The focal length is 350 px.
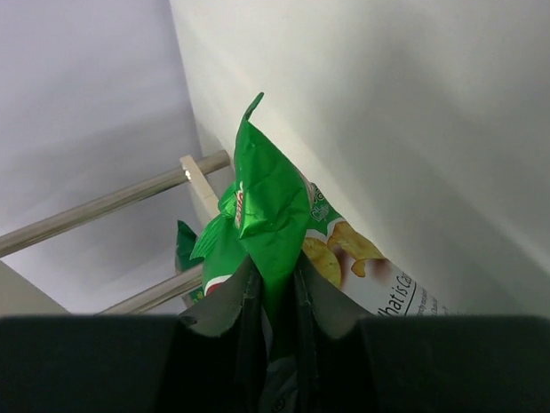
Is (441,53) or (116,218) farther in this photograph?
(116,218)

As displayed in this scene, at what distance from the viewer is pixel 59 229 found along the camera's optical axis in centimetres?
44.2

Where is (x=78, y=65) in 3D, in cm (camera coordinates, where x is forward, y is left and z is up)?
(46.8, 26.3, 18.9)

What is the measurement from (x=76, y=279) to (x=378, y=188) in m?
0.775

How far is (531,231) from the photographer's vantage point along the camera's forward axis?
138 millimetres

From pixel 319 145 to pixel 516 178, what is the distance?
0.147m

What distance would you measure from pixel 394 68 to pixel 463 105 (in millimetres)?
41

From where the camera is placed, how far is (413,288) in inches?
5.57

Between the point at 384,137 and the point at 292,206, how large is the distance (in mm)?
99

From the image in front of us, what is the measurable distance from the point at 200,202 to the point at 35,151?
261 mm

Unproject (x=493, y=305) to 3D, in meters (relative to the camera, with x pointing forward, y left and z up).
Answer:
(0.172, -0.111, -0.050)

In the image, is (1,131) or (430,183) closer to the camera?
(430,183)

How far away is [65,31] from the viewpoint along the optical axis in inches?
17.04

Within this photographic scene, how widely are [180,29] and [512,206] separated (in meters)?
0.456

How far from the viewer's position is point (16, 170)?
1.731 ft

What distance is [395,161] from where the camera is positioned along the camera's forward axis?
194mm

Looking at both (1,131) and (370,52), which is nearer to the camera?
(370,52)

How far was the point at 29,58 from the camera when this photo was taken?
434 millimetres

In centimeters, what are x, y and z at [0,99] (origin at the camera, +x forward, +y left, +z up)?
(45.0, 35.2, 13.7)

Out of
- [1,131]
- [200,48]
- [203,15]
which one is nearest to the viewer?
[203,15]

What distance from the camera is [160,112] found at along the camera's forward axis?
0.581 m

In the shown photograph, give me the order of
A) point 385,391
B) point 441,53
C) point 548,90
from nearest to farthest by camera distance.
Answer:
point 385,391 < point 548,90 < point 441,53

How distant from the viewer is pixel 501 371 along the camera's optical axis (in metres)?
0.030
